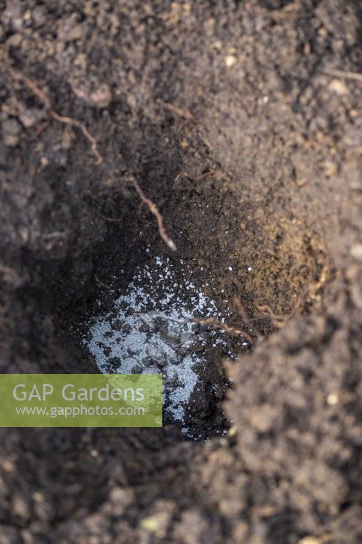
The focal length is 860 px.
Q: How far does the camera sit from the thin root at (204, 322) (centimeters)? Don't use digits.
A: Sixty-one centimetres
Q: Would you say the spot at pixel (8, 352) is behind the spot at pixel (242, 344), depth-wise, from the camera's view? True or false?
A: False
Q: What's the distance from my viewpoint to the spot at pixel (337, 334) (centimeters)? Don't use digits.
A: Forty-nine centimetres
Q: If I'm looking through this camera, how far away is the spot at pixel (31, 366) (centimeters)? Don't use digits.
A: Fifty-three centimetres
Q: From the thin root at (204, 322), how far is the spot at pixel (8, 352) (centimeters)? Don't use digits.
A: Fifteen centimetres
